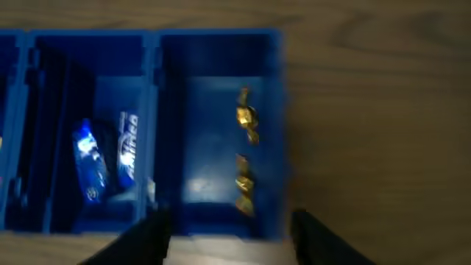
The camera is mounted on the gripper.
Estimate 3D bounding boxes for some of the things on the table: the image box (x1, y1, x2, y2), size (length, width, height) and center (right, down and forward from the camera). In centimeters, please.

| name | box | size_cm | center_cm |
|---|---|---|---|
| blue plastic bin | [146, 29, 286, 239] | [16.9, 9.9, 8.1] | [-1.4, 0.8, 21.7] |

